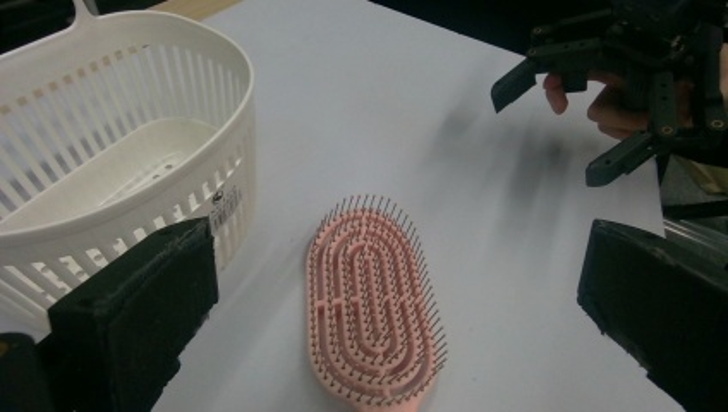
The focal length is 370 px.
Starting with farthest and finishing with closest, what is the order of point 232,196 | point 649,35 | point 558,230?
point 558,230 → point 649,35 → point 232,196

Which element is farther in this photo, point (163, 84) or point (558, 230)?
point (558, 230)

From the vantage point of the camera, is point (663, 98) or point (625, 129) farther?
point (625, 129)

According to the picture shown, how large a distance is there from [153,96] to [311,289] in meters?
0.16

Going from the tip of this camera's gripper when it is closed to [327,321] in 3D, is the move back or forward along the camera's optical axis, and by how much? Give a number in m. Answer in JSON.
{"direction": "forward", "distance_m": 0.095}

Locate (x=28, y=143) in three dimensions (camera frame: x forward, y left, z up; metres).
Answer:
(0.185, 0.168, 0.031)

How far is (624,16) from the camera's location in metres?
0.25

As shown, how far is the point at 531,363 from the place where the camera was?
0.22 metres

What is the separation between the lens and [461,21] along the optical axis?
57.8cm

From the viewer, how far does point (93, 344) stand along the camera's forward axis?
0.176 ft

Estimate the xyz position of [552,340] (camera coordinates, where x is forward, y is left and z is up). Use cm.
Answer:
(23.4, -11.9, -8.5)

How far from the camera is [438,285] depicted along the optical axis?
248mm

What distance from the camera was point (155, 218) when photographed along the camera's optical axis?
146 mm

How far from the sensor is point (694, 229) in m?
1.23

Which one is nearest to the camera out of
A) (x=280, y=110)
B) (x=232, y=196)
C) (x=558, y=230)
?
(x=232, y=196)

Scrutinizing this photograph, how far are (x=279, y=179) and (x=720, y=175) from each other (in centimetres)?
182.6

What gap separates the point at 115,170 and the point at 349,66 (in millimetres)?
260

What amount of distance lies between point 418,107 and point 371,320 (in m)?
0.24

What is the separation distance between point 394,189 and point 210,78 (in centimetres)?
15.3

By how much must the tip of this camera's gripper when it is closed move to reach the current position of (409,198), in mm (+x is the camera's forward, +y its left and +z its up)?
(182, -26, 14)

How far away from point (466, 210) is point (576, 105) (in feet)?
0.79

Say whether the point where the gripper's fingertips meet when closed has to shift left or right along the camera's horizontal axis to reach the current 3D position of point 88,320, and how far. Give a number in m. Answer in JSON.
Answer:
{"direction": "left", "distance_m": 0.049}

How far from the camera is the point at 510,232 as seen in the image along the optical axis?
287 millimetres

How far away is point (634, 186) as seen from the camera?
34.7cm

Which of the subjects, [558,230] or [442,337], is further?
[558,230]

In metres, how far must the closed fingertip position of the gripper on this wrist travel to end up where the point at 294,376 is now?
0.13

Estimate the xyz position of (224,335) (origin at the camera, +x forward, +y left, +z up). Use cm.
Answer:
(20.5, 7.7, -7.2)
